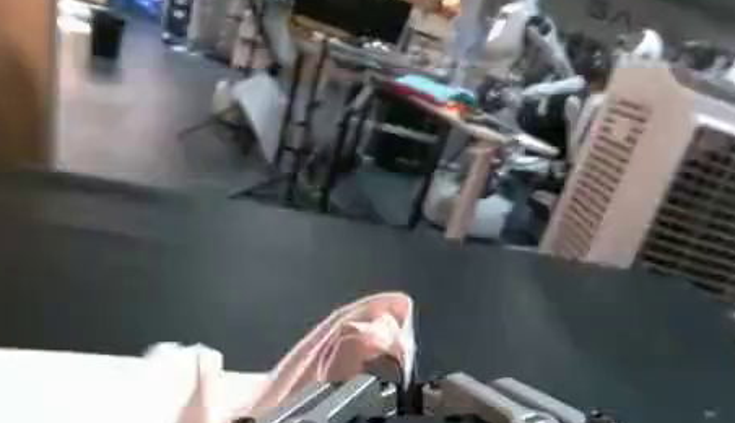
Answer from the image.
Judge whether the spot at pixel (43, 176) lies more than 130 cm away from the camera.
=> No
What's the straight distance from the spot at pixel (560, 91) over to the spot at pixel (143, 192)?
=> 256.3 cm
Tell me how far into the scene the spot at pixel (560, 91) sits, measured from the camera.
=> 275.4 cm
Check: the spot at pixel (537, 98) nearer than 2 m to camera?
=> No
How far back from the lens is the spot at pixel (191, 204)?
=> 59.0 cm
